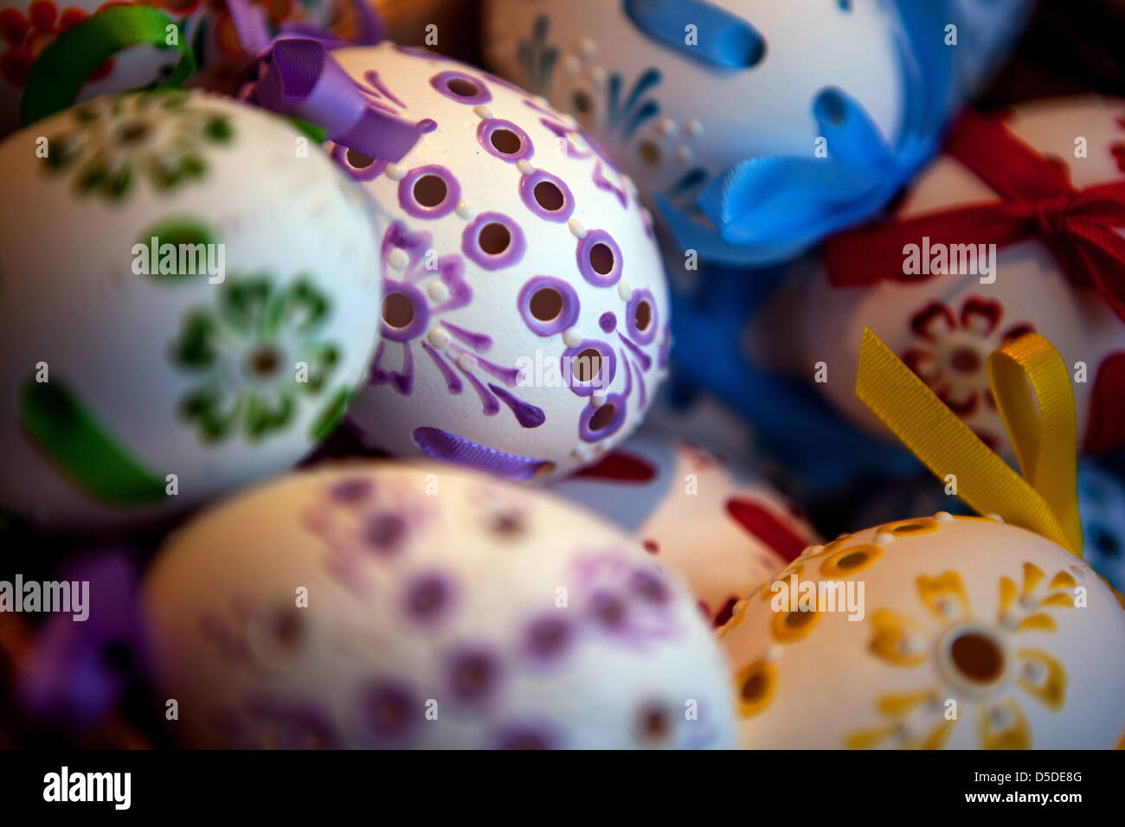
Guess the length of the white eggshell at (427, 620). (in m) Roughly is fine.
approx. 0.05 metres
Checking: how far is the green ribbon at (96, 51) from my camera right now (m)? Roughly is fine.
approx. 0.16 metres
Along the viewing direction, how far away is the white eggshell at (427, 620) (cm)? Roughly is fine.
approx. 13 centimetres
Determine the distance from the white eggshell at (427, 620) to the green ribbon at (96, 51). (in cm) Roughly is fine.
approx. 8 centimetres
